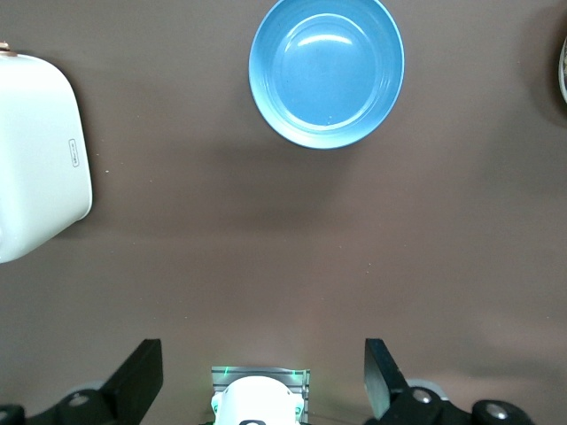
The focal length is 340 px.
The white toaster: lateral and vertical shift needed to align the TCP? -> 27.8 centimetres to the left, then 11.7 centimetres up
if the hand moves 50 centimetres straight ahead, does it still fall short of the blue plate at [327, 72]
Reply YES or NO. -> NO
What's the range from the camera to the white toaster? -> 39.0 centimetres
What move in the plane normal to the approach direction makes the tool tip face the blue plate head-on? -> 6.4 centimetres to the right, then 22.8 centimetres up
